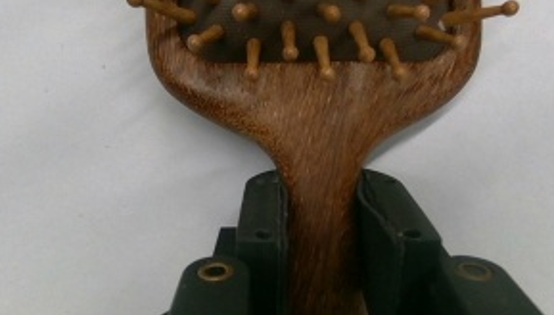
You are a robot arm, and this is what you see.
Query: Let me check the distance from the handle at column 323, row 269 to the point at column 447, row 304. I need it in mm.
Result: About 27 millimetres, straight-line.
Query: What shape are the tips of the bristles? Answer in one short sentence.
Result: The bristles have rounded, ball-like tips.
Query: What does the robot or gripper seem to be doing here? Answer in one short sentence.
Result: It seems to be grasping a wooden hairbrush by its handle.
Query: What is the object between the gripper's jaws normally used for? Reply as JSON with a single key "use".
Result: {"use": "brushing hair"}
